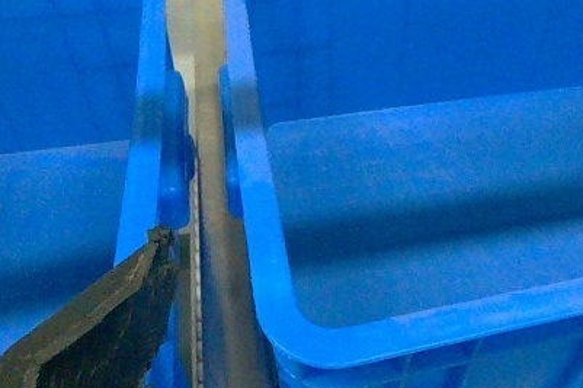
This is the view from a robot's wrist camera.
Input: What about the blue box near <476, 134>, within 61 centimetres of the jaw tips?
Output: Yes.
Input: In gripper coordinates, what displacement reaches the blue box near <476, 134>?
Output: Right by 9.1 centimetres; down by 20.0 centimetres; forward by 38.9 centimetres.
